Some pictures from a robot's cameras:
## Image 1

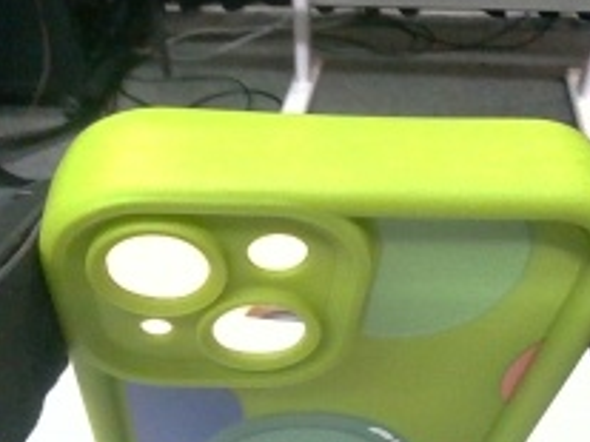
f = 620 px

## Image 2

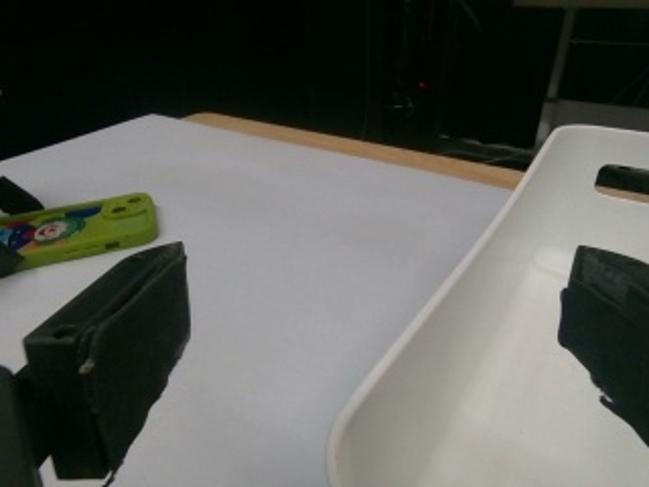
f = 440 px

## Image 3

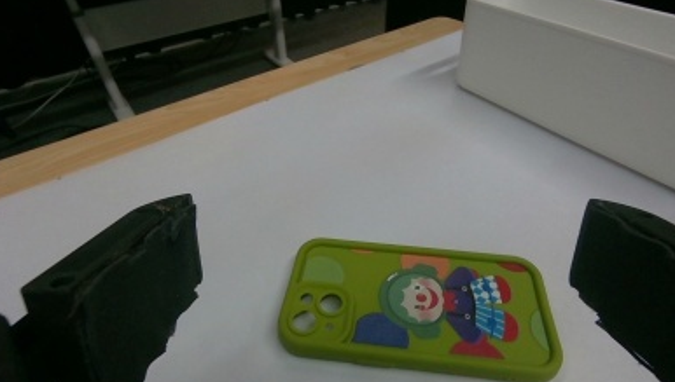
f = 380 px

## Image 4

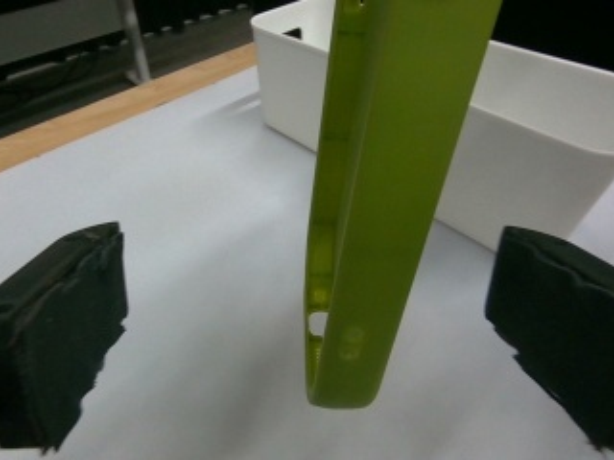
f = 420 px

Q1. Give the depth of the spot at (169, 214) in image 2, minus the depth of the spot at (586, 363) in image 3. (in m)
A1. 0.196 meters

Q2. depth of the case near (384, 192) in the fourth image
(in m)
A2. 0.066 meters

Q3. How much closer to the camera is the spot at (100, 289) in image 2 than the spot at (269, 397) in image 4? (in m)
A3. 0.137 meters

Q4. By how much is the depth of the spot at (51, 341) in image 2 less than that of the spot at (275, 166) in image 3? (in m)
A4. 0.264 meters

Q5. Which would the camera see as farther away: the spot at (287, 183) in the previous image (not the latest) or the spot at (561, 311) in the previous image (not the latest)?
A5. the spot at (287, 183) in the previous image (not the latest)

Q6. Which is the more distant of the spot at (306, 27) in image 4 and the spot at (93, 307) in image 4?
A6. the spot at (306, 27) in image 4

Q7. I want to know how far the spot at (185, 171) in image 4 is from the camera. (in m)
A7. 0.345 meters

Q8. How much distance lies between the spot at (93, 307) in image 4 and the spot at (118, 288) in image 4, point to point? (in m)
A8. 0.010 meters

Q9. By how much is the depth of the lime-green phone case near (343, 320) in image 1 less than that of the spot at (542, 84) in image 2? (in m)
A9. 1.830 meters

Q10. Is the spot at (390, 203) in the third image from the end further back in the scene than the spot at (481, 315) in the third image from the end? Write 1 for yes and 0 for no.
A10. 1

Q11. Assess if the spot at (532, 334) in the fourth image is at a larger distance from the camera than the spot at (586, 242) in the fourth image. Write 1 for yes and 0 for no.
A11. 0

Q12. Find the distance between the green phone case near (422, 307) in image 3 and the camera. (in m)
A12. 0.213 meters

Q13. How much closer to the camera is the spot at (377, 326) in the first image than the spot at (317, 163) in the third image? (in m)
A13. 0.243 meters

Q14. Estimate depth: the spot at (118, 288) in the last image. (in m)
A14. 0.084 meters

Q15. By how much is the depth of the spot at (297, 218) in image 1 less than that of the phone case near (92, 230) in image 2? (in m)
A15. 0.279 meters

